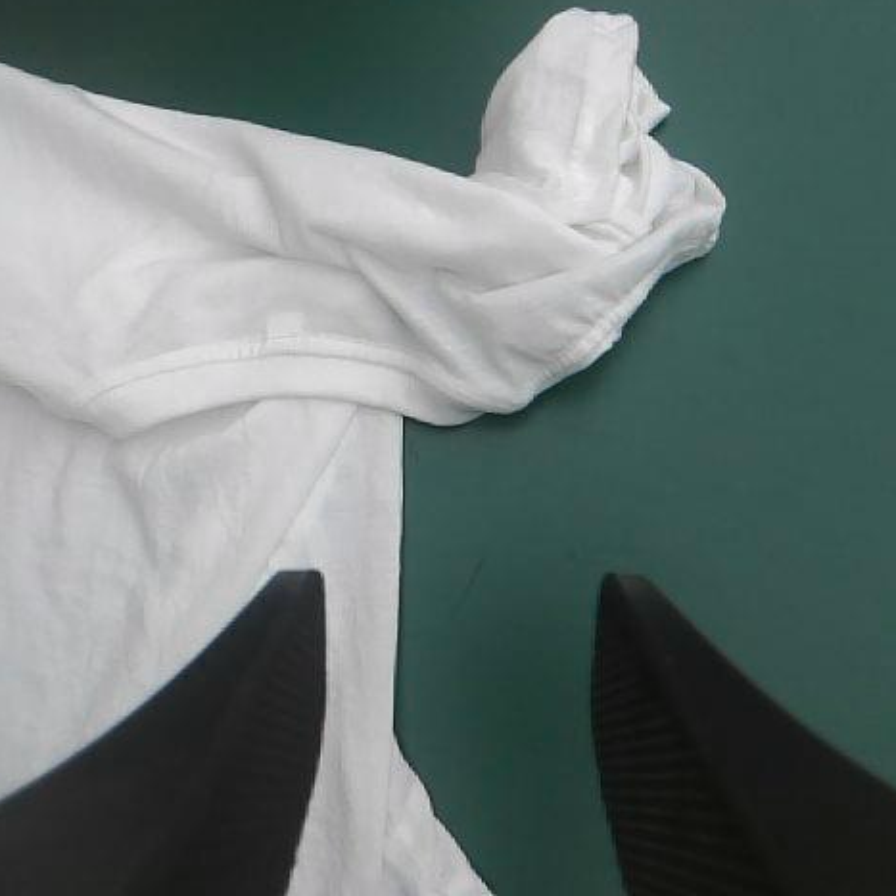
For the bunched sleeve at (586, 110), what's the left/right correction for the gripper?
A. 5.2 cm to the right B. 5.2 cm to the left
A. 5.2 cm to the right
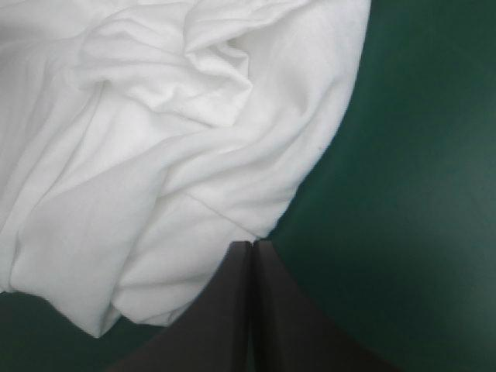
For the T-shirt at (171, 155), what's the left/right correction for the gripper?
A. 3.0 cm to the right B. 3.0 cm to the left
B. 3.0 cm to the left
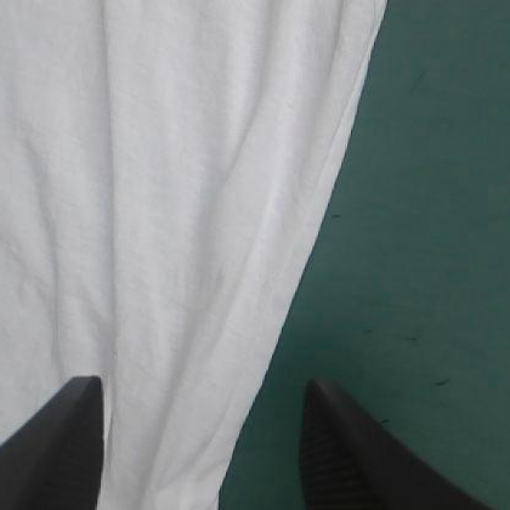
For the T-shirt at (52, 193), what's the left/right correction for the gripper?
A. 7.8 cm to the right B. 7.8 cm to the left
B. 7.8 cm to the left
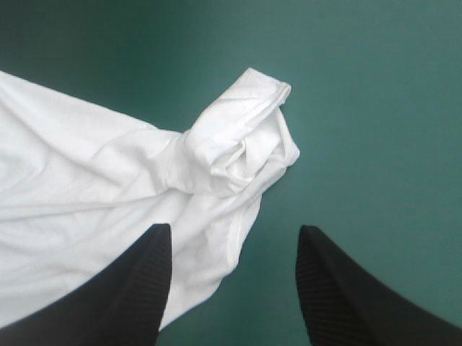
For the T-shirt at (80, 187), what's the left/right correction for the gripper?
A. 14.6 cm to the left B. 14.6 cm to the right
A. 14.6 cm to the left
